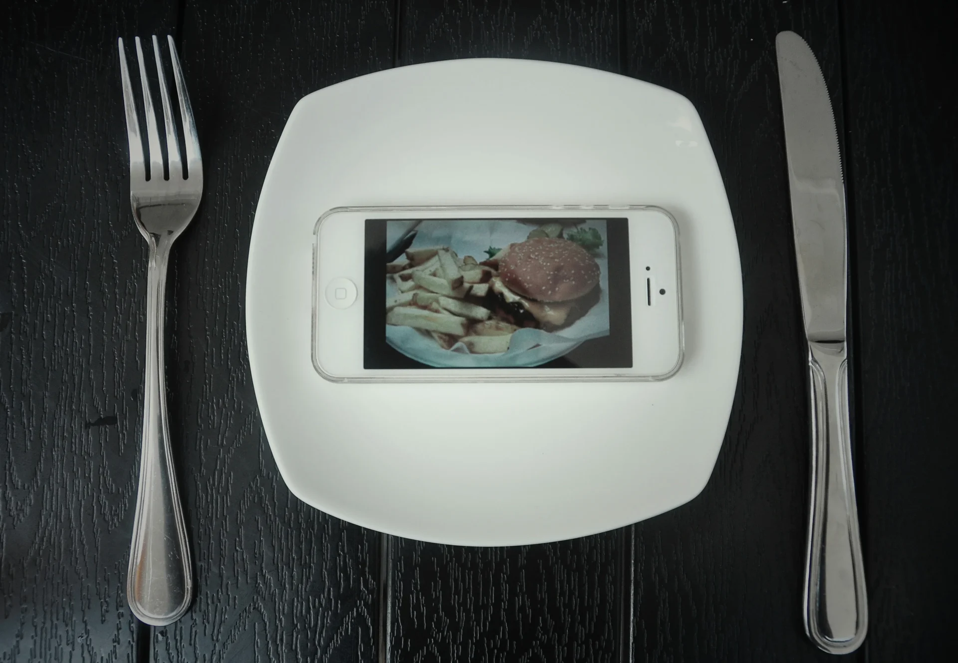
Q: What's the camera depth reading for pixel (603, 299)?
[A] 14.9 cm
[B] 24.7 cm
A: B
Q: How far away does the knife sit from the point where this was shot?
[A] 24.2 cm
[B] 11.0 cm
A: A
Q: Say how far the clear phone case at (495, 294) is from the fork at (161, 231).
[A] 7.6 cm
[B] 4.7 cm
[C] 12.2 cm
[D] 19.5 cm
A: C
Q: Can you tell how far the white square plate is from the camera?
[A] 11.0 cm
[B] 5.0 cm
[C] 24.2 cm
A: C
Q: how far away is the clear phone case from the camera in this shot
[A] 24.7 cm
[B] 44.7 cm
[C] 13.6 cm
A: A
